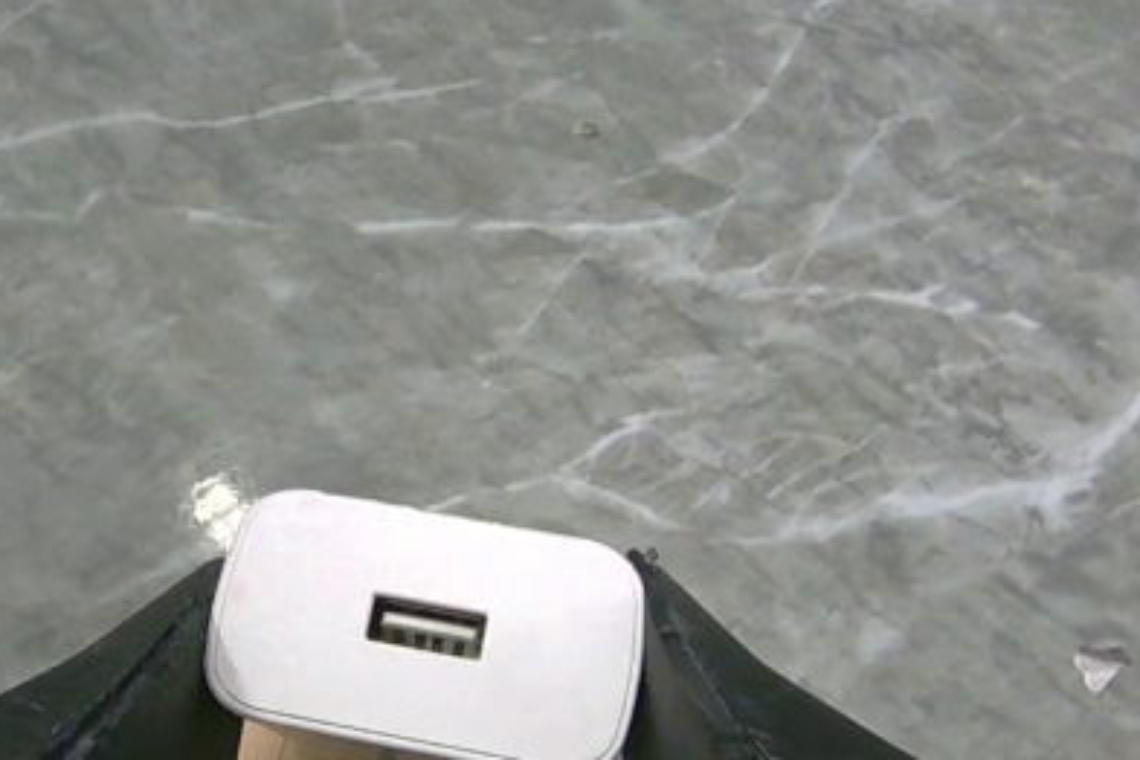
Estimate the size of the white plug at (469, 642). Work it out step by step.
Physical span ~ 4.6 cm
Opposite edges: (215, 597), (638, 673)
Span in the image = sqrt((638 - 215)**2 + (673 - 597)**2) = 430 px
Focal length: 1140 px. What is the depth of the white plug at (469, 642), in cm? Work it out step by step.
Distance = focal length * physical span / span in the image = 1140 * 4.6 / 430 = 12.2 cm
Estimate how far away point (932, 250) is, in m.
0.262
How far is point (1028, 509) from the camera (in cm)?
23.8
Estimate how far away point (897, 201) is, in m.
0.268
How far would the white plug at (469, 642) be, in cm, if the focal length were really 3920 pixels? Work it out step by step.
Distance = focal length * physical span / span in the image = 3920 * 4.6 / 430 = 41.9 cm
